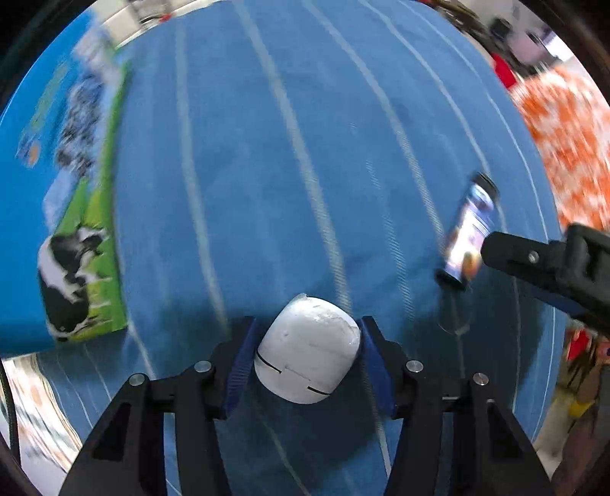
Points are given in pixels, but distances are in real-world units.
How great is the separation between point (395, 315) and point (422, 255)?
41 millimetres

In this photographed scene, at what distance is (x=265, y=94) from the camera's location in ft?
0.445

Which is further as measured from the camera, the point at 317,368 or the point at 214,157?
the point at 214,157

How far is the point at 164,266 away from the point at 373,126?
0.546 ft

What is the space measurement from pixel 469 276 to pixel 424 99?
14.4cm

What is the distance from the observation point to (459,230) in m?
0.131

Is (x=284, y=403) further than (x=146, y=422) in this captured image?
Yes

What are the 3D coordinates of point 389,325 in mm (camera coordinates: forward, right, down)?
(133, 50, 40)

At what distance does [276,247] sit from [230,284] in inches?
1.36

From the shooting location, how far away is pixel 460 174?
0.458 ft

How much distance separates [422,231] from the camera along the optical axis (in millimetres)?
136

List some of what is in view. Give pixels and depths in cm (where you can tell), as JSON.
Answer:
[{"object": "blue striped cloth", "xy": [305, 153], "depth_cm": 13.5}, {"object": "white rounded jar", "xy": [306, 349], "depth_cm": 10.4}, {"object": "cow", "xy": [82, 244]}]

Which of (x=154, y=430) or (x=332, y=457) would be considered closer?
(x=154, y=430)

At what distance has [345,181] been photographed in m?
0.136

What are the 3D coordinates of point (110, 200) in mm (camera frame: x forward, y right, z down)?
(126, -149, -45)

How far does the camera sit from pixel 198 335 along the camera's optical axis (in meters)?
0.127

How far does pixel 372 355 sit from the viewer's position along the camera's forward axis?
94mm

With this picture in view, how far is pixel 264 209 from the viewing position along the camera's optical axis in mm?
133
